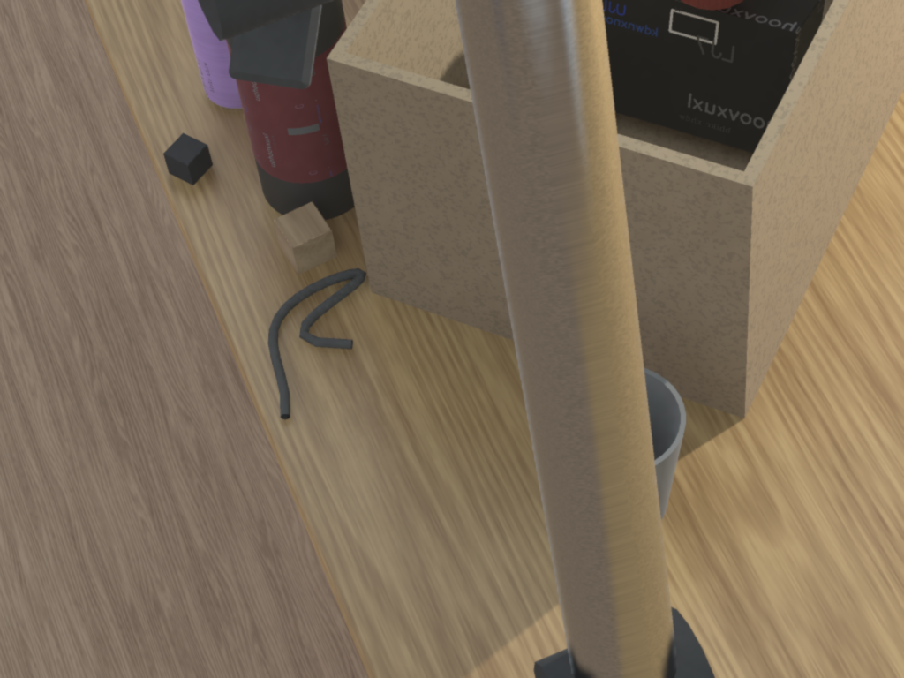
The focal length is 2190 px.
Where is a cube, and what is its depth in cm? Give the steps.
Pixel: (305, 237)
Endpoints: (293, 211), (318, 264)
Size in pixels = √((318 - 293)² + (264 - 211)²) = 59 px
True size ≈ 3.9 cm
Distance from the camera = focal length × true size / size in pixels = 2190 × 3.9 / 59 = 144.8 cm
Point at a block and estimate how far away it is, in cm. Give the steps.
Pixel: (188, 159)
Endpoints: (173, 175), (203, 143)
Size in pixels = √((203 - 173)² + (175 - 143)²) = 44 px
True size ≈ 3.1 cm
Distance from the camera = focal length × true size / size in pixels = 2190 × 3.1 / 44 = 154.3 cm
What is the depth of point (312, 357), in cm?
140.7
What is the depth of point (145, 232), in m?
2.427
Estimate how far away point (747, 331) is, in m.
1.278
